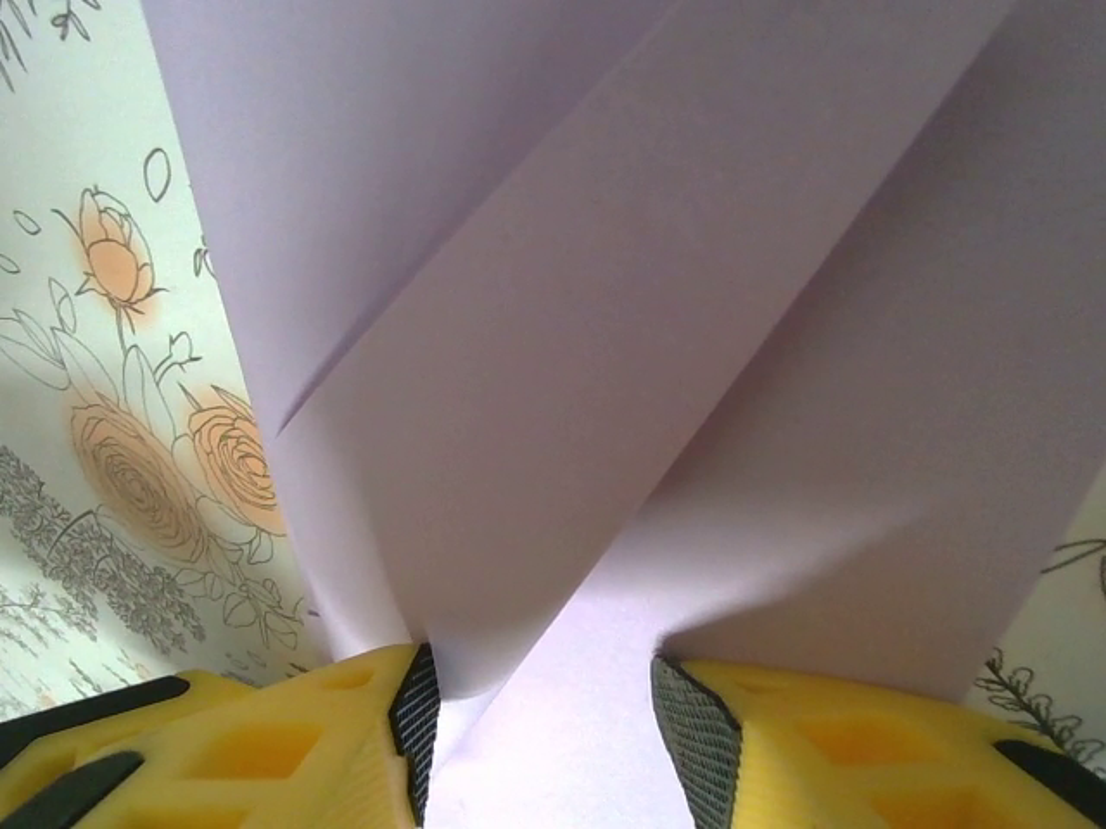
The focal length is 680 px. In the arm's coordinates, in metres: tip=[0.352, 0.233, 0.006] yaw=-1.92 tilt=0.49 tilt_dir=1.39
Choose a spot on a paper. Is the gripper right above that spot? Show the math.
Paper: pixel (605, 346)
Spot straight below the gripper: (575, 656)
Error right in the image ≈ 0.004 m
Error up in the image ≈ 0.049 m
Image right, in the arm's axes = (cos(yaw), sin(yaw)) = (cos(-1.92), sin(-1.92)) = (-0.342, -0.940)
Image up, in the arm's axes = (-sin(yaw), cos(yaw)) = (0.940, -0.342)
Move = error right · image right + error up · image up = 0.004 · (-0.342, -0.940) + 0.049 · (0.940, -0.342) = (0.045, -0.021) m
Target = tip + move = (0.352, 0.233) + (0.045, -0.021) = (0.397, 0.212) m
Length of the move = √(0.045² + (-0.021)²) = 0.050 m
Lined up (within 0.02 m)? 0.050 ≥ 0.02, so no
